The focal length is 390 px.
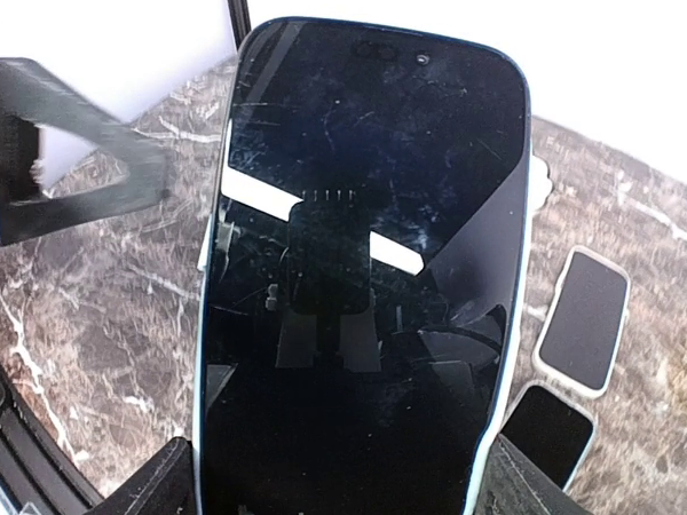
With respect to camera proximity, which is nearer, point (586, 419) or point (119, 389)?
point (586, 419)

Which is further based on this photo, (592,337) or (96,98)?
(96,98)

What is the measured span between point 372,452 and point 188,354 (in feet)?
0.899

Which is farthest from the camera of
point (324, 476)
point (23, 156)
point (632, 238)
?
point (632, 238)

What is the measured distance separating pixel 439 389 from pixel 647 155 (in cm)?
66.5

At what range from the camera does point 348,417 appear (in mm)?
80

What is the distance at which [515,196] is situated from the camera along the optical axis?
0.081 m

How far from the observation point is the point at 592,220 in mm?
401

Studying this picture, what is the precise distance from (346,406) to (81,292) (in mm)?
388

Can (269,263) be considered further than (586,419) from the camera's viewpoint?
No

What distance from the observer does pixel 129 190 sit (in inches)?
4.09

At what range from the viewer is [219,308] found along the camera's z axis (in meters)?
0.082

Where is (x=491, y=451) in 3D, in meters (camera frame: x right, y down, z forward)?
(0.037, 0.048, 0.085)

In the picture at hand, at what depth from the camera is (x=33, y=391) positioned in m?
0.278

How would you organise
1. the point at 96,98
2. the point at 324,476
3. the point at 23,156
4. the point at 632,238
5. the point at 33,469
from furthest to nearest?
the point at 96,98
the point at 632,238
the point at 33,469
the point at 23,156
the point at 324,476

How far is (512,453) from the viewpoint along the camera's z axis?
3.11 inches

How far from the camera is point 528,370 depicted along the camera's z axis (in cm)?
29.5

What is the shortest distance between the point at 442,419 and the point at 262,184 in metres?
0.065

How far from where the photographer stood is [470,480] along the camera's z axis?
8.0cm

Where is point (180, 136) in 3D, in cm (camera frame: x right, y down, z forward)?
(-23.7, -17.7, 52.0)

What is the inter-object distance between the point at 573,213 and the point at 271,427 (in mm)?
445

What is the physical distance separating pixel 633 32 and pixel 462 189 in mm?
584

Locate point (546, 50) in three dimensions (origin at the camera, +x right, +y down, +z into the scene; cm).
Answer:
(31.2, -31.5, 48.8)
